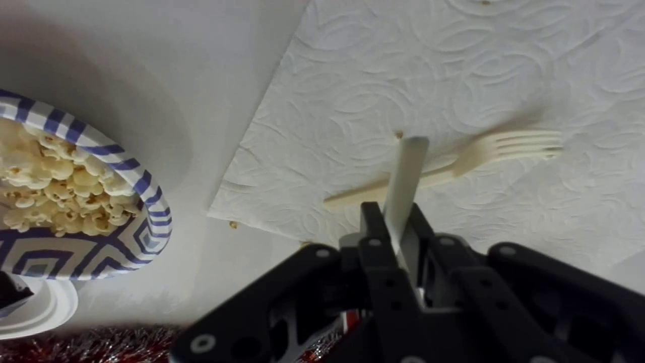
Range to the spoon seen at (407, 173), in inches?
approx. 5.8 in
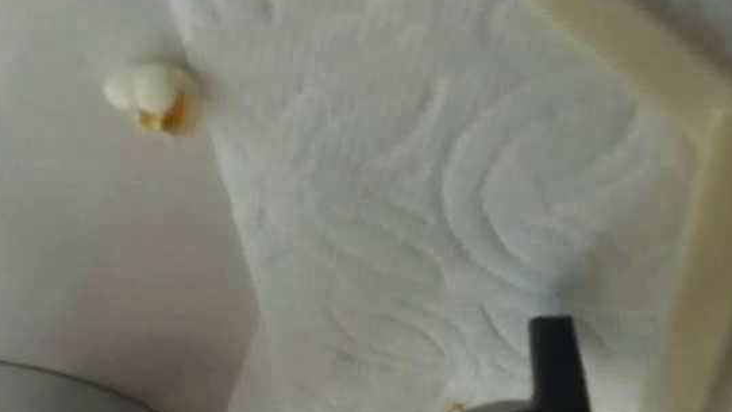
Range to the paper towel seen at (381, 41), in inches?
approx. 5.0 in
